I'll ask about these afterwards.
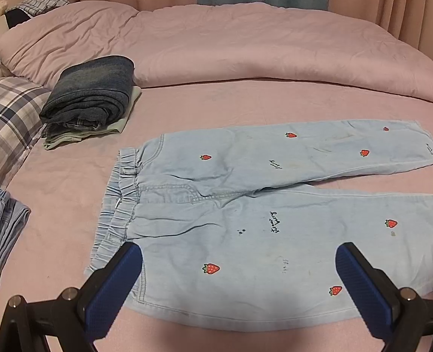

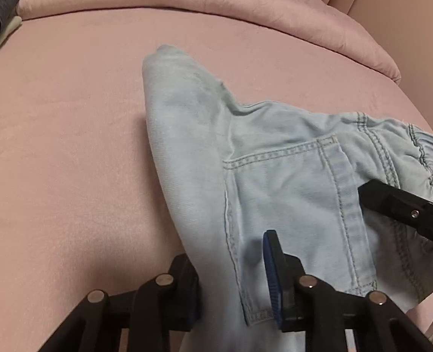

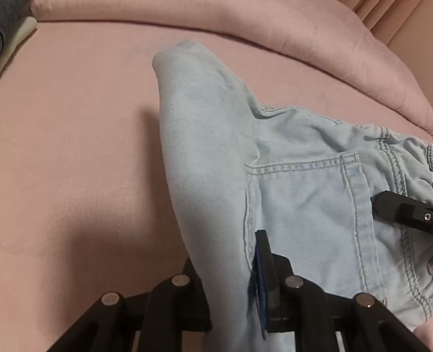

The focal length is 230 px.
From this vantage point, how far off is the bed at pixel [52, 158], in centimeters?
16.3
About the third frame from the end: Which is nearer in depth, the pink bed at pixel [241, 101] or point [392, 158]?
point [392, 158]
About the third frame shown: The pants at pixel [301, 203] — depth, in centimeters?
14.2
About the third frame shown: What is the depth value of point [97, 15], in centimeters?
26.2
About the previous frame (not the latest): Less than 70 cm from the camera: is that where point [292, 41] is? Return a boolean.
True
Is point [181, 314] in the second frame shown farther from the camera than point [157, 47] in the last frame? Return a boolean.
False
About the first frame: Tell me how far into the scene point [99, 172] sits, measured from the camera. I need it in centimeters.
39.3
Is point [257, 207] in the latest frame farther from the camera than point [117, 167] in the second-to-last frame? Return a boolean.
False
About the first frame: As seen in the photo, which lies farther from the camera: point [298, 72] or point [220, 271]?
point [298, 72]
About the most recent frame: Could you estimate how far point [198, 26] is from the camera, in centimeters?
32.2
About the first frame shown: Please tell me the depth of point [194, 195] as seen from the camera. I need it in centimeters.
34.1
